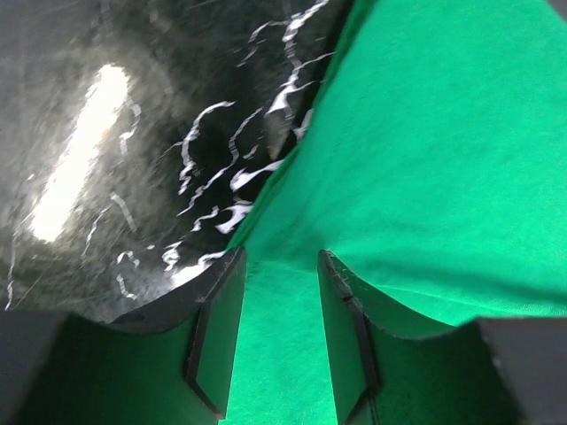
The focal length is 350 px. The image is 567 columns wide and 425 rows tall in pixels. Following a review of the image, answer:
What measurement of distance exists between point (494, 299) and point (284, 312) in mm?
129

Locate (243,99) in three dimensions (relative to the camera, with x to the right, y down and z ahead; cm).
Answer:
(-1.6, -4.4, 13.1)

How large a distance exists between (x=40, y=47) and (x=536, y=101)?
0.659 feet

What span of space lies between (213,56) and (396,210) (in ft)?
0.34

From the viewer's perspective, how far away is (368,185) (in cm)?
15.4

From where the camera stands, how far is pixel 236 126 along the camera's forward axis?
0.13 m

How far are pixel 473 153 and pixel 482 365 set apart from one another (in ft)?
0.50

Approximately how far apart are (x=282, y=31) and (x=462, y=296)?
6.70 inches

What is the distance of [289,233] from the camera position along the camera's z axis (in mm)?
154

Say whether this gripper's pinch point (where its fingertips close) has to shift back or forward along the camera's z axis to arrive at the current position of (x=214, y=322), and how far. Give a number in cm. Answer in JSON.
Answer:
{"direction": "back", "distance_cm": 6.1}

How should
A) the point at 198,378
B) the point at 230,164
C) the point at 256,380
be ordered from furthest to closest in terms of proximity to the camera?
the point at 256,380 → the point at 230,164 → the point at 198,378

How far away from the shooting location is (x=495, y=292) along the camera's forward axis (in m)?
0.20

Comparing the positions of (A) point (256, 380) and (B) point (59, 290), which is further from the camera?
(A) point (256, 380)

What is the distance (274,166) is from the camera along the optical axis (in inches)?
5.64

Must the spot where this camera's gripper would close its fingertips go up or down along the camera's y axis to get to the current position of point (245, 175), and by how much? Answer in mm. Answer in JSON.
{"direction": "up", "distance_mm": 36}

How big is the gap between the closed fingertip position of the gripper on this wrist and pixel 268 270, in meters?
0.01

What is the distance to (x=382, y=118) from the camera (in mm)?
144

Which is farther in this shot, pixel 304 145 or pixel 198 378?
pixel 304 145

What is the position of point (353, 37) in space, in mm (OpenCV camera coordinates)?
(26, -68, 131)

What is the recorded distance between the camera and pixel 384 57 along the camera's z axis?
0.14 metres

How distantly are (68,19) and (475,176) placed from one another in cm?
17.7

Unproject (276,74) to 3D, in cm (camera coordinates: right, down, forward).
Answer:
(-0.3, -5.4, 13.1)

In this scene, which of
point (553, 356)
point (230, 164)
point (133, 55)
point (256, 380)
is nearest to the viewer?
point (553, 356)

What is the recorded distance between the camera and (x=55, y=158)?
0.398ft

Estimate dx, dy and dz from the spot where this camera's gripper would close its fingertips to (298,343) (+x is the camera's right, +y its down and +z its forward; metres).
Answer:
(0.009, 0.047, 0.030)

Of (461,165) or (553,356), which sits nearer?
(553,356)

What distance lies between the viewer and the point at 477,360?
34mm
